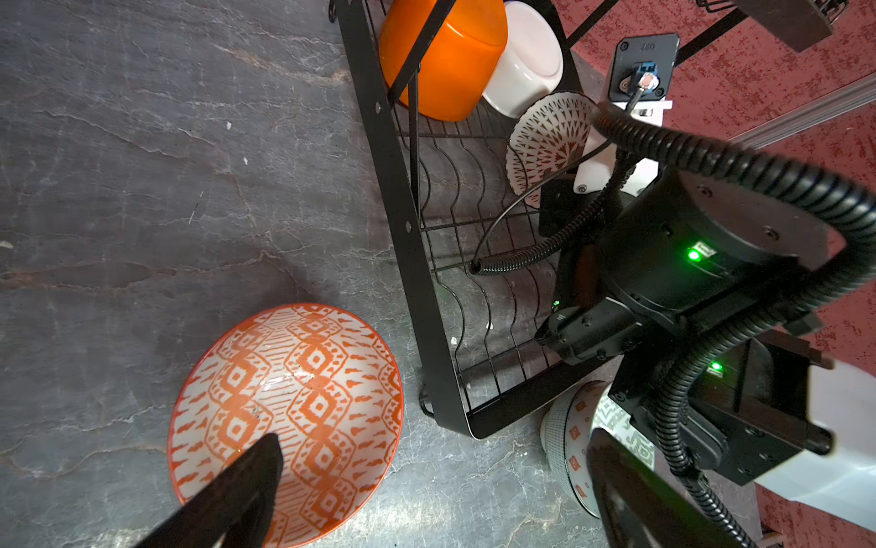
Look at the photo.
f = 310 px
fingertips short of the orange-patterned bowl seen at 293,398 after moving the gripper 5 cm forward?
yes
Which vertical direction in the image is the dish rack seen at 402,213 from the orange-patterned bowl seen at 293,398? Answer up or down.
up
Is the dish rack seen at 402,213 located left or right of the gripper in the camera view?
left
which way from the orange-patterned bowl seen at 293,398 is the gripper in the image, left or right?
right
